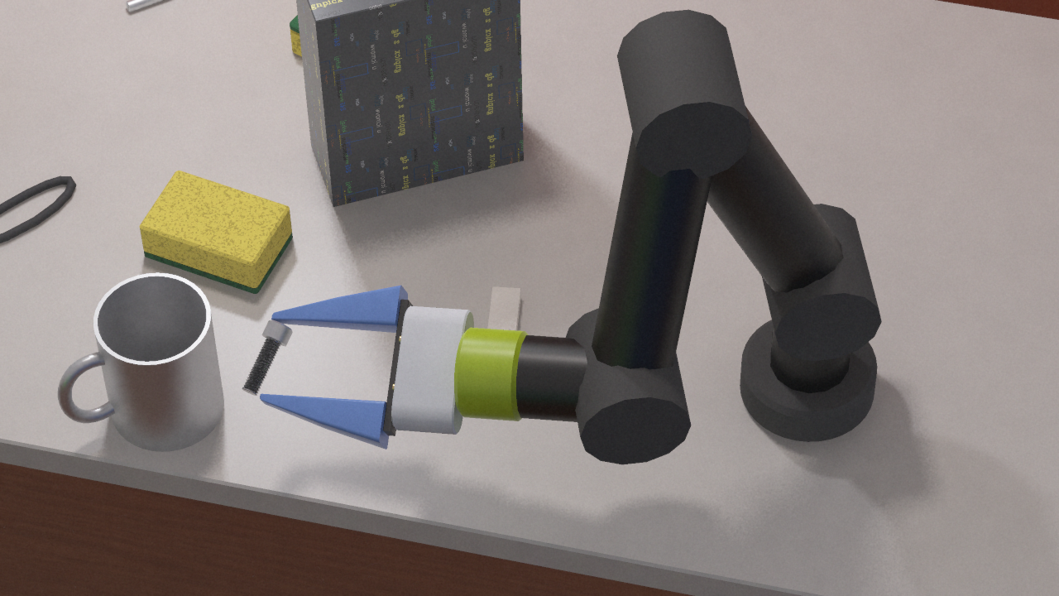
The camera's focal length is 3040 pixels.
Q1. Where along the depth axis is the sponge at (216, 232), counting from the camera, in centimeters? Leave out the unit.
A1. 227

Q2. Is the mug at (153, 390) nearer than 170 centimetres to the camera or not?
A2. no

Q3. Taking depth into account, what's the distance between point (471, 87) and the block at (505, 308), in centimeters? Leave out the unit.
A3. 17

